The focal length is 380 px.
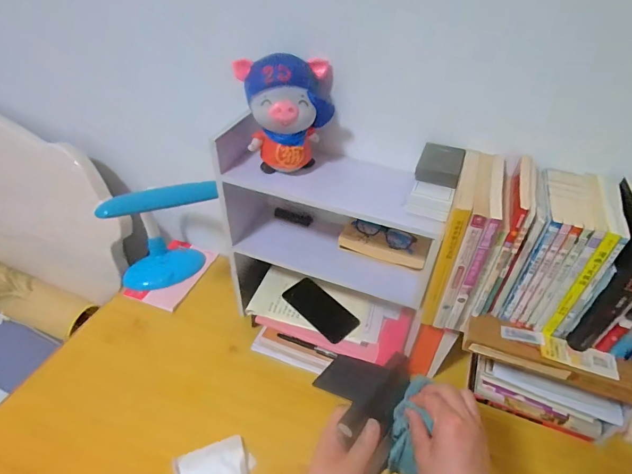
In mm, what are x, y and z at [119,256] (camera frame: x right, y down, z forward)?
(-493, 48, 990)

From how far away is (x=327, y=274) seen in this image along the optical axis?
29.39 inches

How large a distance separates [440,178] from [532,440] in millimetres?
522

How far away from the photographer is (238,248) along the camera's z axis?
749mm

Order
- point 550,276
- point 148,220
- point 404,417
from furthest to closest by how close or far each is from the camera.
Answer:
point 148,220 → point 550,276 → point 404,417

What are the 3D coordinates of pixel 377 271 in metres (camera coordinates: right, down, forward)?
(0.116, 0.064, 0.720)

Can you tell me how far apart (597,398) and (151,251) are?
3.276 ft

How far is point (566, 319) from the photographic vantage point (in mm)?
550

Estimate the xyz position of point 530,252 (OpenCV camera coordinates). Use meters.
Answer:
(0.294, 0.021, 0.513)

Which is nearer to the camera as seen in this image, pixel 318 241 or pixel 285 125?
pixel 285 125

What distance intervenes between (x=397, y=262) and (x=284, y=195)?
0.241m

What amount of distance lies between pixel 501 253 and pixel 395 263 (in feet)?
0.723

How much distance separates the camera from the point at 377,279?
719mm

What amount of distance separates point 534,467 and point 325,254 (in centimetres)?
52.6

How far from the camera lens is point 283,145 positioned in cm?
60.9

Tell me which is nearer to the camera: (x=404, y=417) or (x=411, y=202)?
(x=404, y=417)

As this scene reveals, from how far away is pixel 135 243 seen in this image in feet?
3.208

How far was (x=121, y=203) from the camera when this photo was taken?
66.5 cm

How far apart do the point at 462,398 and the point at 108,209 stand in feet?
1.972

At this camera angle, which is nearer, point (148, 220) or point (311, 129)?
point (311, 129)

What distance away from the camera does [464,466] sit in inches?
13.15

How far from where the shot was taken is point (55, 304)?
123.1 cm

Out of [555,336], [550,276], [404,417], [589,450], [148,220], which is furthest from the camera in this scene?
[148,220]
